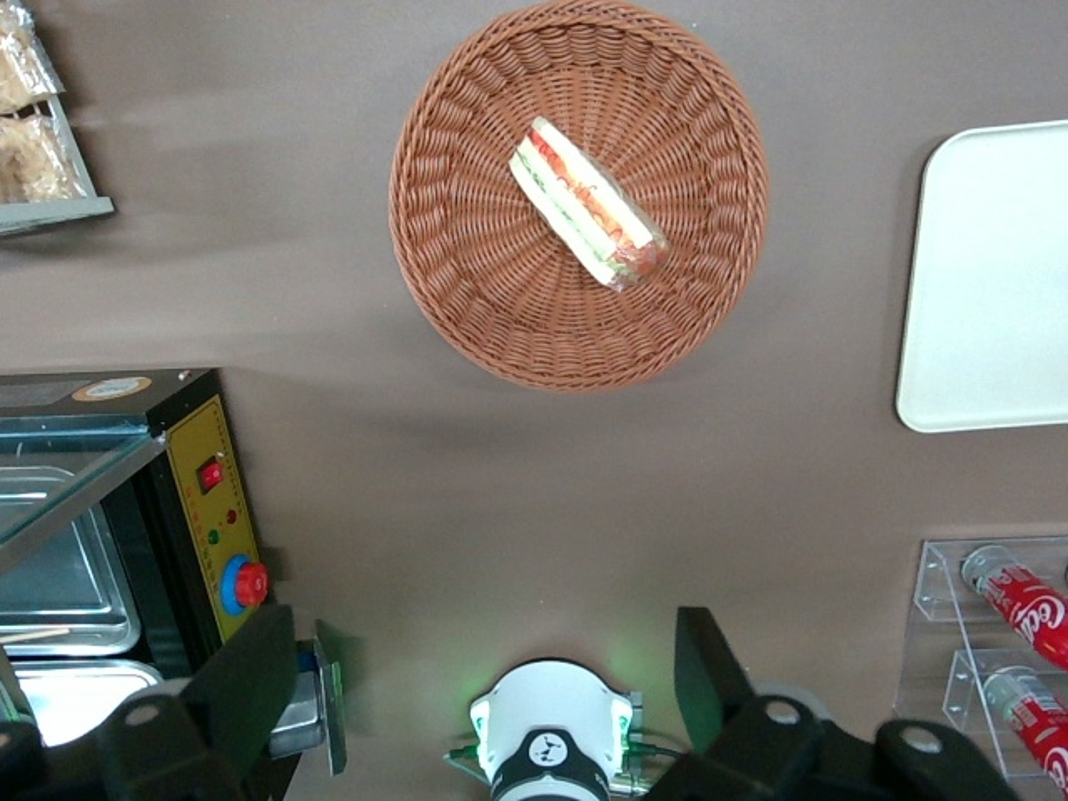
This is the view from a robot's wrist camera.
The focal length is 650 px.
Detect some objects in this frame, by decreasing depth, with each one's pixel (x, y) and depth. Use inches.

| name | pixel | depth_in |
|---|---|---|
| clear acrylic can rack | [955, 639] | 27.8 |
| metal baking tray | [69, 700] | 24.5 |
| metal baking tray | [74, 593] | 23.1 |
| red soda can | [1037, 611] | 23.1 |
| white rectangular tray | [987, 336] | 22.9 |
| round wicker basket | [631, 87] | 19.8 |
| plastic wrapped bread | [604, 229] | 17.5 |

